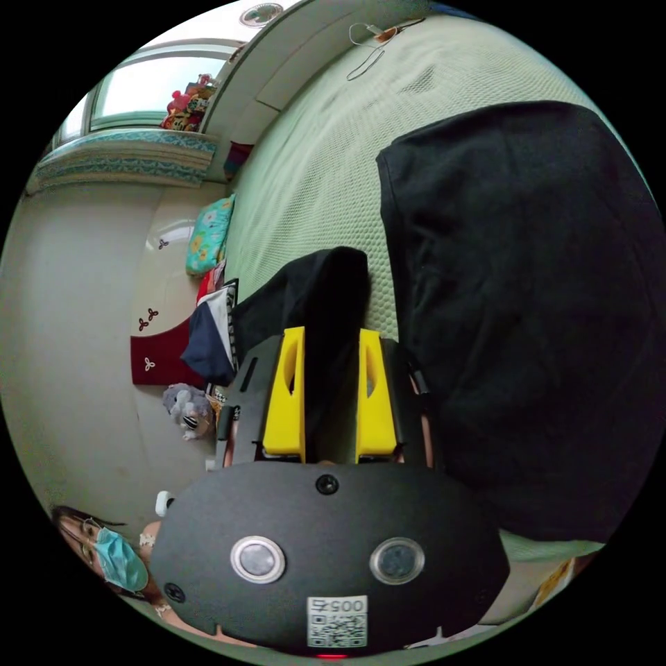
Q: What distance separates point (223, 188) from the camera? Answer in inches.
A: about 52 inches
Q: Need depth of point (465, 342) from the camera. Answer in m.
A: about 0.11 metres
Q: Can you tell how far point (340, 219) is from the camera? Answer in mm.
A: about 235 millimetres
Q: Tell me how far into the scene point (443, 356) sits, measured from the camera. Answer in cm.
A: about 12 centimetres
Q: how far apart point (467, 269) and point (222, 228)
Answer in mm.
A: about 1354 millimetres
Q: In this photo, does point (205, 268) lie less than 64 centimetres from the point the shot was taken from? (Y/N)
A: N
